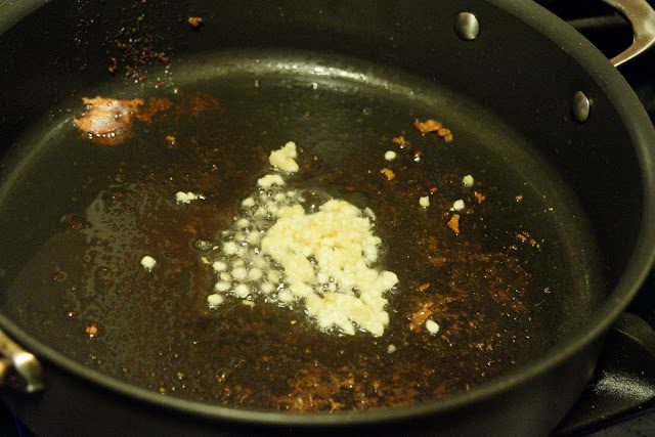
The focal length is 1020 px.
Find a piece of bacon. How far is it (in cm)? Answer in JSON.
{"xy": [107, 116], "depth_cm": 49.4}
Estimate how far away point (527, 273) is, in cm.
44.2
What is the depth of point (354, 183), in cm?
46.9
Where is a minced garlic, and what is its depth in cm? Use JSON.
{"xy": [306, 256], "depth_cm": 43.0}
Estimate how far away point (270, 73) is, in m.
0.524
